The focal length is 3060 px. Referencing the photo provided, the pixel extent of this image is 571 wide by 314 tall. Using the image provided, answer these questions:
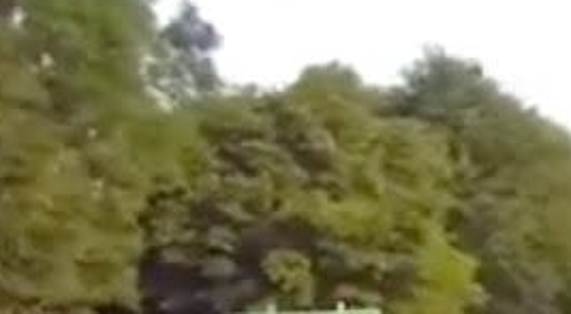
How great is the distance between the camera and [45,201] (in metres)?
51.1

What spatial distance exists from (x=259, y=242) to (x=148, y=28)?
58.6ft

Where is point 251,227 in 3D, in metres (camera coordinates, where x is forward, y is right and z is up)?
(70.99, -0.79, -1.64)

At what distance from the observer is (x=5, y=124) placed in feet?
164

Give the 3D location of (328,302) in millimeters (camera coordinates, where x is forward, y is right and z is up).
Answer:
(69564, 972, -3302)

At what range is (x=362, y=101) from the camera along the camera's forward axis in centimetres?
7993

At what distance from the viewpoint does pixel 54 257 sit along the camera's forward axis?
172 ft

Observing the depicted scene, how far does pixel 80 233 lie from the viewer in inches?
2088

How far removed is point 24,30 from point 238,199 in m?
20.8

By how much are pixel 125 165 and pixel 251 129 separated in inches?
789

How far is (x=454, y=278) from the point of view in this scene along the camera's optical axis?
7684cm

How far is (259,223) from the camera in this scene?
7131 centimetres

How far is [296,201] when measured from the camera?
71.5 metres

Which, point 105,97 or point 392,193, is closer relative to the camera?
point 105,97

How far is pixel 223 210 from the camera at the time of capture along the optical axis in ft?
234

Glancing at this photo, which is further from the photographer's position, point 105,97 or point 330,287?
point 330,287

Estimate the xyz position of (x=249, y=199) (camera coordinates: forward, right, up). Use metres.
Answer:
(71.62, -0.85, -1.00)

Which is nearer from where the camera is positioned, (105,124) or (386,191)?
(105,124)

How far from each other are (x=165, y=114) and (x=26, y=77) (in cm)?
699

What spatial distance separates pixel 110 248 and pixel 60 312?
6.03 meters

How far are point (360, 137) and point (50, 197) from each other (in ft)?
83.9
